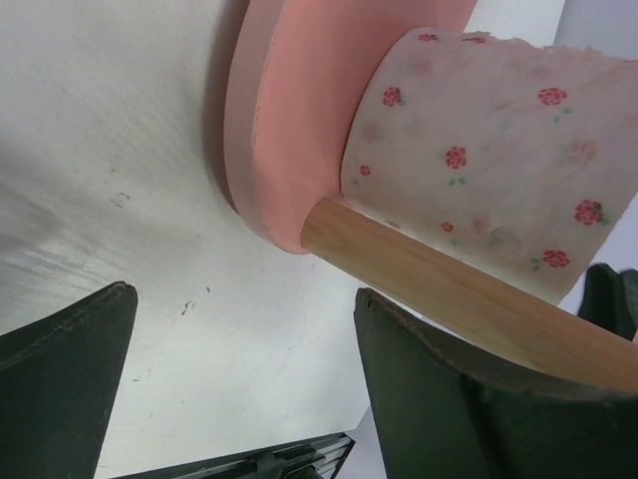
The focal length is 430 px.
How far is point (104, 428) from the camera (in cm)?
12.0
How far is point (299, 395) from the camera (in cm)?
45.9
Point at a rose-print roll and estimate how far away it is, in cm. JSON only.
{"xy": [510, 135], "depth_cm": 17.1}
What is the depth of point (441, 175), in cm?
19.0
